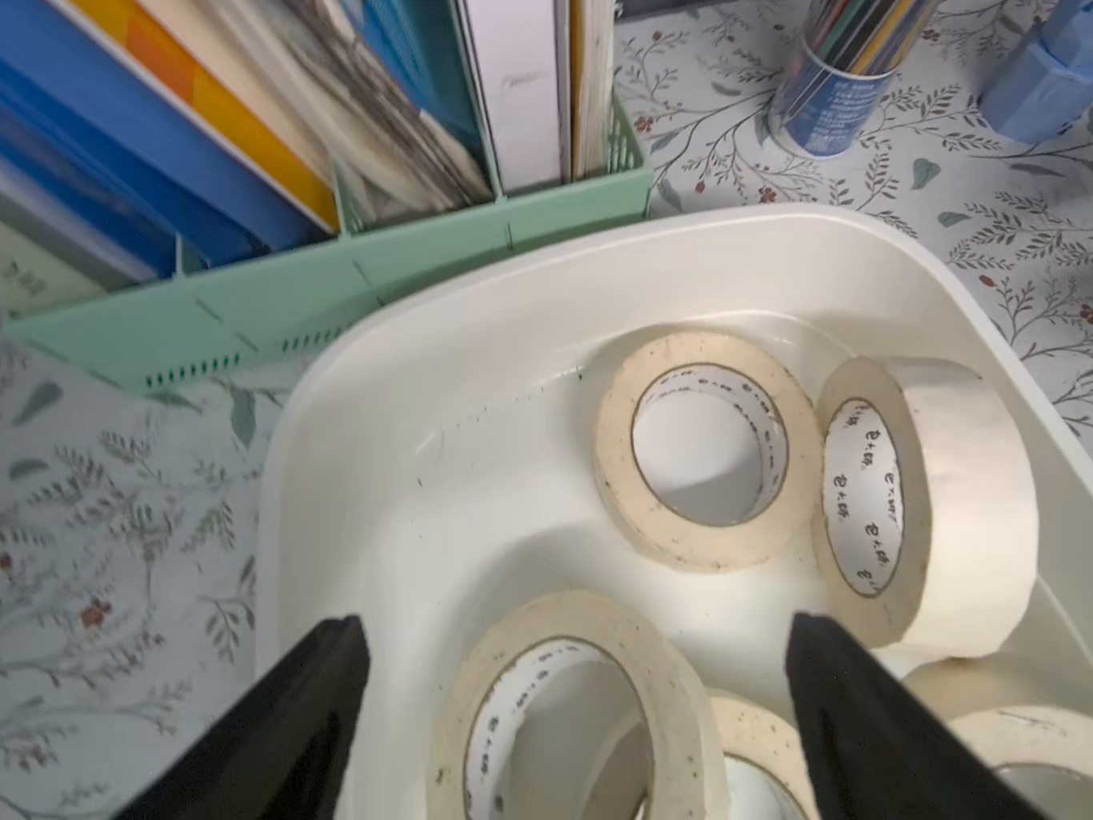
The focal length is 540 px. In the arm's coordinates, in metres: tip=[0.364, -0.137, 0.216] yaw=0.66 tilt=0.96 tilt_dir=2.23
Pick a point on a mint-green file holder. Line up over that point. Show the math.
Mint-green file holder: pixel (188, 328)
Where the gripper would land: (572, 643)
Gap right in the image ≈ -0.205 m
Gap up in the image ≈ 0.142 m
Image right, in the arm's axes = (cos(yaw), sin(yaw)) = (cos(0.66), sin(0.66)) = (0.790, 0.613)
Image up, in the arm's axes = (-sin(yaw), cos(yaw)) = (-0.613, 0.790)
Move = gap right * image right + gap up * image up = -0.205 * (0.790, 0.613) + 0.142 * (-0.613, 0.790) = (-0.249, -0.013) m
Goal = tip + move = (0.364, -0.137) + (-0.249, -0.013) = (0.115, -0.150) m
Distance to move = sqrt((-0.249)^2 + (-0.013)^2) = 0.249 m
Lined up already (within 0.02 m)? 0.249 >= 0.02, so no
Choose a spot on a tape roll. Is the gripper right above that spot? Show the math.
Tape roll: pixel (924, 528)
Where the gripper would land: (572, 643)
Gap right in the image ≈ 0.126 m
Gap up in the image ≈ 0.034 m
Image right, in the arm's axes = (cos(yaw), sin(yaw)) = (cos(0.66), sin(0.66)) = (0.790, 0.613)
Image up, in the arm's axes = (-sin(yaw), cos(yaw)) = (-0.613, 0.790)
Move = gap right * image right + gap up * image up = 0.126 * (0.790, 0.613) + 0.034 * (-0.613, 0.790) = (0.079, 0.104) m
Goal = tip + move = (0.364, -0.137) + (0.079, 0.104) = (0.443, -0.033) m
Distance to move = sqrt(0.079^2 + 0.104^2) = 0.131 m
Lined up (within 0.02 m)? 0.131 >= 0.02, so no
